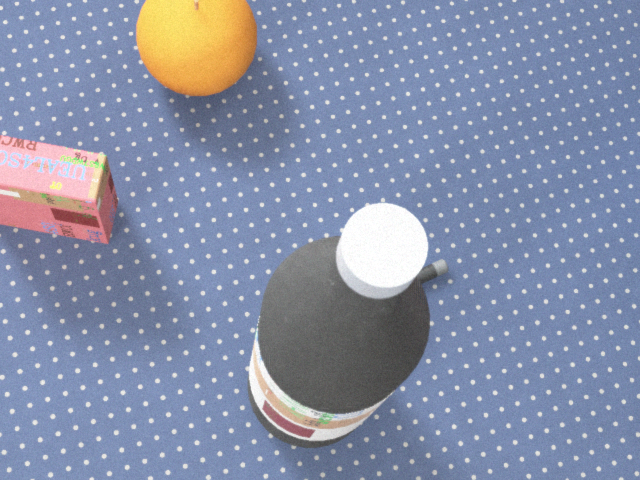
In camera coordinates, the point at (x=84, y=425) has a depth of 64.9 cm.
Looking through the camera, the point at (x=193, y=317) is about 67.3 cm away.
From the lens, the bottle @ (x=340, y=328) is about 44.0 cm away.
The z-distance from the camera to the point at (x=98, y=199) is 61.3 cm.
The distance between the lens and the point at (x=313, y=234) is 69.6 cm.
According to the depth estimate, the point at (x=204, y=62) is 66.0 cm from the camera.
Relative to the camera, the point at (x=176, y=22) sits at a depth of 65.5 cm.
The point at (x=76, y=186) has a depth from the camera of 60.5 cm.
